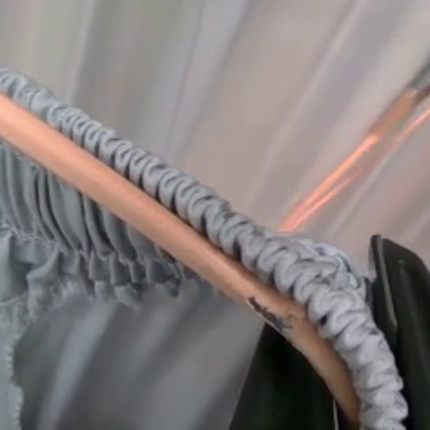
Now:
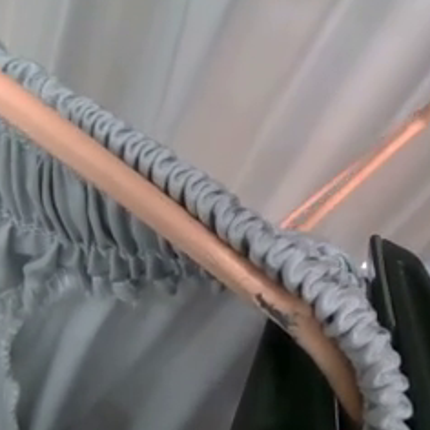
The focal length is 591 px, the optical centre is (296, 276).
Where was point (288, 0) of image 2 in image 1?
[297, 18]
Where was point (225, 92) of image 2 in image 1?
[238, 107]
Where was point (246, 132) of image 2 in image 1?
[260, 145]
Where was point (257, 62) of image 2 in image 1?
[269, 78]
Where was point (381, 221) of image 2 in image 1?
[395, 230]
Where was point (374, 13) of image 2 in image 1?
[381, 28]
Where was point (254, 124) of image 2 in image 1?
[267, 138]
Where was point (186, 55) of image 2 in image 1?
[200, 73]
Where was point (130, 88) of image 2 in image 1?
[146, 105]
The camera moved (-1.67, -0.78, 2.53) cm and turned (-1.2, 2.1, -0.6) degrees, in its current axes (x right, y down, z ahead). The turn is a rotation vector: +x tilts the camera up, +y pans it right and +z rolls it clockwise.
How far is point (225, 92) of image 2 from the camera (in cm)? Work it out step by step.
In image 1: (238, 107)
Lens distortion: small
Without the rotation = (238, 107) rotated by (1.2, -2.1, 0.6) degrees = (217, 92)
Shift in x = 217 - 225 = -8 px, too small to triangulate
Depth ≈ 102.9 cm
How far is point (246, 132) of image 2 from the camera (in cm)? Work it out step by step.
In image 1: (260, 145)
Lens distortion: small
Without the rotation = (260, 145) rotated by (1.2, -2.1, 0.6) degrees = (239, 131)
Shift in x = 239 - 246 = -7 px, too small to triangulate
Depth ≈ 112.2 cm
